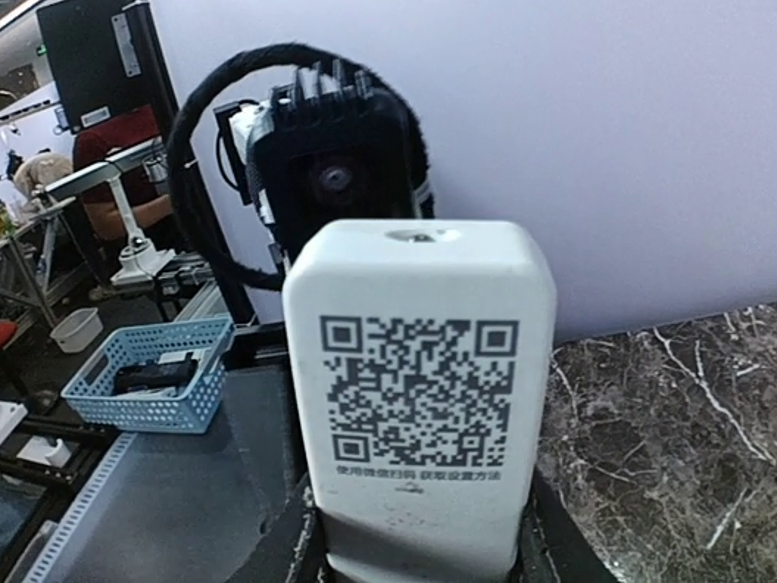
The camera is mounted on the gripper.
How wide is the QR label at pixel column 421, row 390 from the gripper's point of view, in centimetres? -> 2.7cm
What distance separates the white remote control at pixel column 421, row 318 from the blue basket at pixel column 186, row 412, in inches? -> 28.5in
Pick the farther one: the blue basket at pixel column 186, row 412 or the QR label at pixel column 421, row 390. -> the blue basket
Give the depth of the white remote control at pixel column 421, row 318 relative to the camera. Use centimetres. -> 6.7cm
